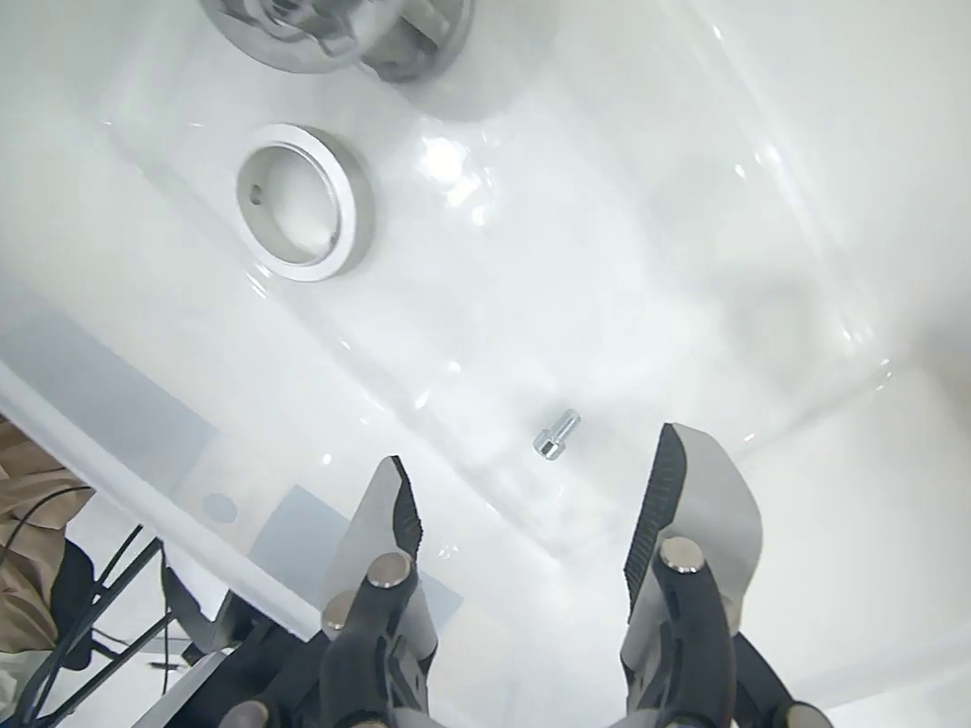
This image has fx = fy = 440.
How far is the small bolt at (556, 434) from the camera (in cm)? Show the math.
Physical span ≈ 2.3 cm
Edge pixels: (541, 455), (574, 411)
Apparent span = √((574 − 541)² + (455 − 411)²) = 55 px
Depth = focal length × physical span ÷ apparent span = 440 × 2.3 ÷ 55 = 18.4 cm
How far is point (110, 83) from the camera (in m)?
0.146
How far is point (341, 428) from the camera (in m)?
0.205
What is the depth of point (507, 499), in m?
0.217
